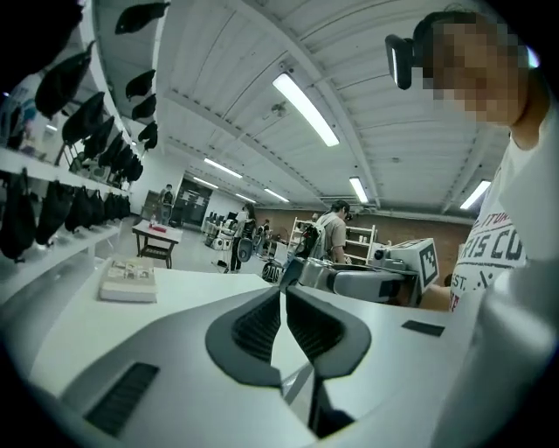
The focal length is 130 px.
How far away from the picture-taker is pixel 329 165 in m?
2.818

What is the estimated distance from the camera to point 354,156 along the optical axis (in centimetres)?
223.2

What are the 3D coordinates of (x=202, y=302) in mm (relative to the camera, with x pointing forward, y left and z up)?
(376, 272, -276)

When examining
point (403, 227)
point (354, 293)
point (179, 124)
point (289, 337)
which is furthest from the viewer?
point (403, 227)

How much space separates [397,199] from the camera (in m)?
3.081

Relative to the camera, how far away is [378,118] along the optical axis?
1267mm

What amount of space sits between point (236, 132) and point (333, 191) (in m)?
3.213

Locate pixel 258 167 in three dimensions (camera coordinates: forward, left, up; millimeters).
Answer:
(3764, 656, 1652)

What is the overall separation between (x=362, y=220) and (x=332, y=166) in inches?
86.90

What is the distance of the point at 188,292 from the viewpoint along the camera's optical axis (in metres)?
0.391

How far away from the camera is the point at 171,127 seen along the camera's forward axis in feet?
7.588

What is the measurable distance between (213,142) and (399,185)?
4.753 m

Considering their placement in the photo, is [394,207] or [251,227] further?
[394,207]

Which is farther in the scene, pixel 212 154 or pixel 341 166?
pixel 212 154

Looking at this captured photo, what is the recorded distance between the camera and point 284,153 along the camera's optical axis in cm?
284.8

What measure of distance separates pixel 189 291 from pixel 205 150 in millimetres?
4276

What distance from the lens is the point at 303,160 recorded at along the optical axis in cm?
292.9

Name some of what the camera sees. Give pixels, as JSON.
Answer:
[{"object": "book", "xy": [129, 281]}]
